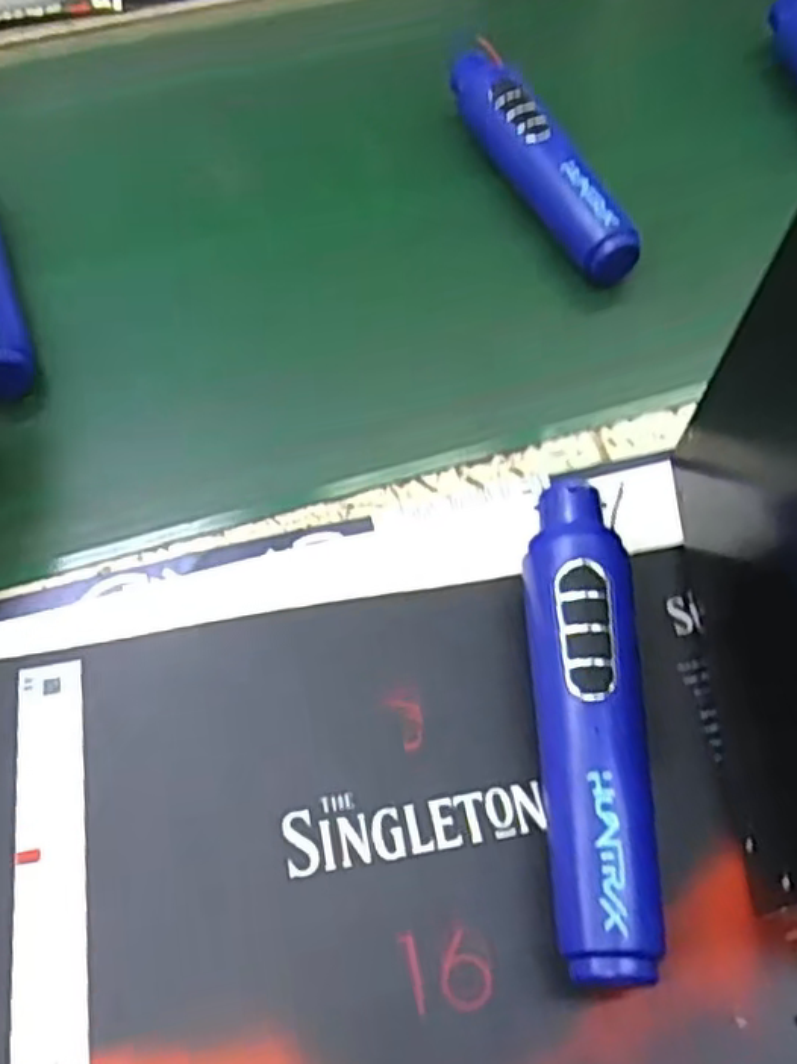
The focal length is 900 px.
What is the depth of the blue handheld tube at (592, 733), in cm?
31.5
